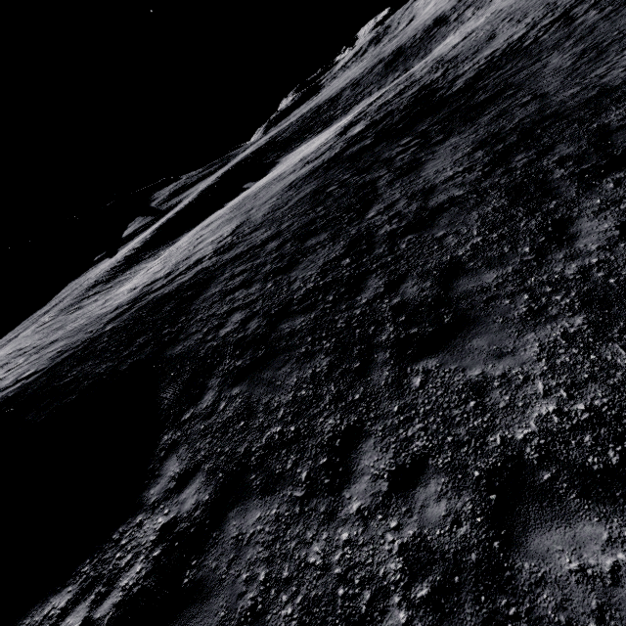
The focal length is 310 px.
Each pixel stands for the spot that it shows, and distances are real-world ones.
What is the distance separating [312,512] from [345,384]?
2.08 m

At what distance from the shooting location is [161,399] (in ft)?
26.7

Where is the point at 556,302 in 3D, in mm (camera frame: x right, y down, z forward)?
(3889, -164, 5008)

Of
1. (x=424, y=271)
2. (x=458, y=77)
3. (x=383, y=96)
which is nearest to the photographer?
(x=424, y=271)

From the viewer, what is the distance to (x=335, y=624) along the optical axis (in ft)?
11.4

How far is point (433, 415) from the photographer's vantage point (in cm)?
462

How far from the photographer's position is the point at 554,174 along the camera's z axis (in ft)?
24.5

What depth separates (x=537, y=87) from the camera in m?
11.6

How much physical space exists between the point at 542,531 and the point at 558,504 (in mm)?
341

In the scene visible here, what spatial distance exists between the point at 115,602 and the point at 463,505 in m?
5.25

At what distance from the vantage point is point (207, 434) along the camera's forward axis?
21.2 ft

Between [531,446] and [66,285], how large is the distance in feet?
159

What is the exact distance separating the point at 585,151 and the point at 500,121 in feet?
14.2

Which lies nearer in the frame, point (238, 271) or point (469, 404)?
point (469, 404)

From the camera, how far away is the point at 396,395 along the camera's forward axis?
202 inches

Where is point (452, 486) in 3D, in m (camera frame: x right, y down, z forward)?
(1.74, 2.16, 3.90)

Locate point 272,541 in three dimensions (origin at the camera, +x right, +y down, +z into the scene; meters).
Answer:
(-0.57, 3.22, 4.41)

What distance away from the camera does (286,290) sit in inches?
356

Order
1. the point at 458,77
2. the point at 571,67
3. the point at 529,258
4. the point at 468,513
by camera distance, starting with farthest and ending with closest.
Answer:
the point at 458,77 → the point at 571,67 → the point at 529,258 → the point at 468,513

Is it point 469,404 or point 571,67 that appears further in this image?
point 571,67

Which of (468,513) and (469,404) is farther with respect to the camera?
(469,404)

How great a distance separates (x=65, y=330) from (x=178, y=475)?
589 inches

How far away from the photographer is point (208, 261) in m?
14.1
